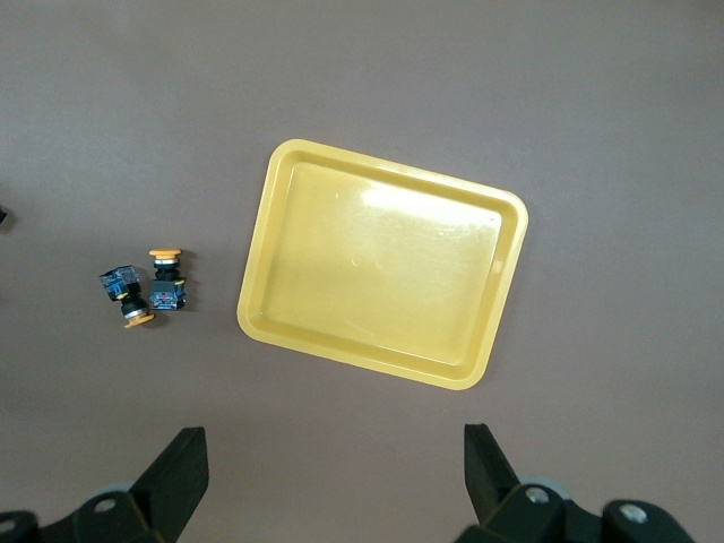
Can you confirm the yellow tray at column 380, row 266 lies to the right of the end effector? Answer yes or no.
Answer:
yes
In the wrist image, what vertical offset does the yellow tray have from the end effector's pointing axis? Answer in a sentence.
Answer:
Seen from the wrist camera, the yellow tray sits off the gripper axis vertically, at 2.0 centimetres up.
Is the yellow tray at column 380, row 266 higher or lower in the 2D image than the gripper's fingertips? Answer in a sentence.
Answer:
In the 2D image, the yellow tray at column 380, row 266 appears higher than the gripper's fingertips.
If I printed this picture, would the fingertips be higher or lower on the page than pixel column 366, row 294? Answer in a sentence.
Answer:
In the picture, the fingertips appear lower than pixel column 366, row 294.
